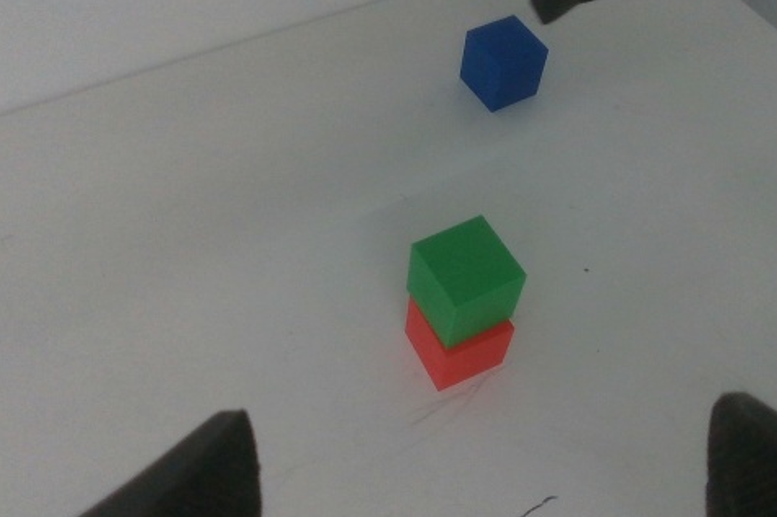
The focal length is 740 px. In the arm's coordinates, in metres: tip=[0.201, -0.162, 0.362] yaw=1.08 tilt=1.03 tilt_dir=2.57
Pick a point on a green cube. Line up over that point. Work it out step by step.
Green cube: at (467, 276)
Going straight down, the gripper lands: below the picture
Offset right in the picture ≈ 0.025 m
Offset up in the picture ≈ 0.210 m
Picture right, in the arm's axes = (cos(yaw), sin(yaw)) = (cos(1.08), sin(1.08)) = (0.471, 0.882)
Picture up, in the arm's axes = (-sin(yaw), cos(yaw)) = (-0.882, 0.471)
Move = offset right × picture right + offset up × picture up = 0.025 × (0.471, 0.882) + 0.210 × (-0.882, 0.471) = (-0.173, 0.121) m
Goal = tip + move = (0.201, -0.162) + (-0.173, 0.121) = (0.028, -0.041) m
Distance to move = √((-0.173)² + 0.121²) = 0.211 m
Lined up before the move (within 0.02 m)? 0.211 ≥ 0.02, so no
